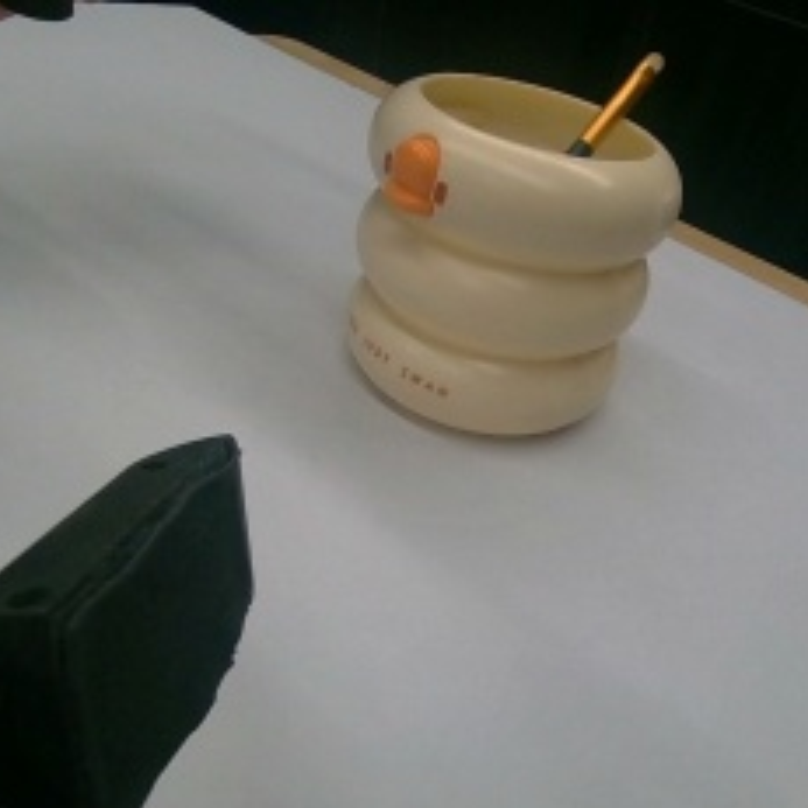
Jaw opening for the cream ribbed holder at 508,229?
~9 cm
